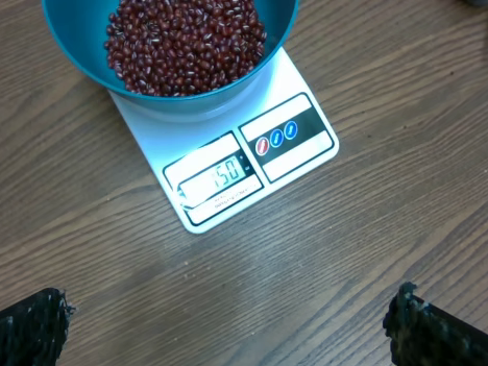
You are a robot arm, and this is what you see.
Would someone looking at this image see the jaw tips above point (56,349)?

yep

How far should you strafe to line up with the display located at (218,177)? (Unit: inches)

0.5 in left

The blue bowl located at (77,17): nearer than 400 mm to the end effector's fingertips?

yep

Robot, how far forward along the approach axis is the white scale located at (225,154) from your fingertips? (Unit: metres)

about 0.200 m

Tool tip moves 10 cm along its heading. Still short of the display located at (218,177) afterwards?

yep

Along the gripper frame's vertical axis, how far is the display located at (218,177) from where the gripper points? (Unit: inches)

1.8 in down

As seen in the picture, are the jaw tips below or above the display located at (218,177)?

below

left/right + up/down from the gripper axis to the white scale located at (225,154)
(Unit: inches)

0.2 in left; 1.1 in down

